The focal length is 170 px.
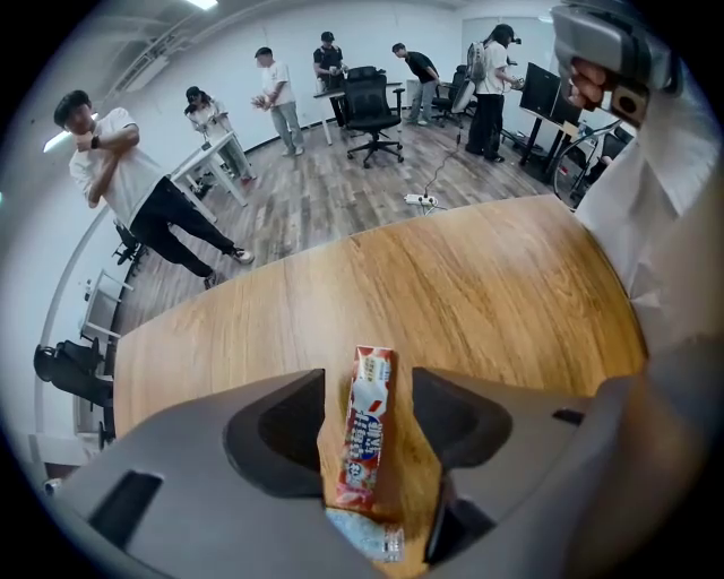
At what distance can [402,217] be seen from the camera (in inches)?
47.95

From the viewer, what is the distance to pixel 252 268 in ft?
4.036

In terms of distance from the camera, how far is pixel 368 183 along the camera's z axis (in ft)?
4.863

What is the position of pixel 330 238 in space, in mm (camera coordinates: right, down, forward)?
(-255, -382, 1234)

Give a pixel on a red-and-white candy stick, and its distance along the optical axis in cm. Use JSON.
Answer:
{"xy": [364, 424], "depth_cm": 8.9}

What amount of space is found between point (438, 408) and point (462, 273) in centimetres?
11.7

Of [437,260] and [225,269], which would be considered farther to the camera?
[225,269]

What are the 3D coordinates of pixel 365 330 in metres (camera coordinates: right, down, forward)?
(0.001, 0.033, 0.133)

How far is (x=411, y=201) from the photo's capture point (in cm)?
125.7

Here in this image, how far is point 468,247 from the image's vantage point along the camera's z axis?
15.4 cm

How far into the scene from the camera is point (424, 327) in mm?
127

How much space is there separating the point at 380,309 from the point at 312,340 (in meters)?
0.062

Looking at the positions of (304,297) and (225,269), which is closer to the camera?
(304,297)

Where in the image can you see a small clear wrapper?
[368,535]

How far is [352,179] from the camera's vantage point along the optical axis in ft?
5.129

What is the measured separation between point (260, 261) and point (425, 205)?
55.17 inches

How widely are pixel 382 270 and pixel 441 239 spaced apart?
7.1cm

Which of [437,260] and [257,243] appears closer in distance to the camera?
[437,260]

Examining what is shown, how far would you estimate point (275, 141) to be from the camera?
2.880m
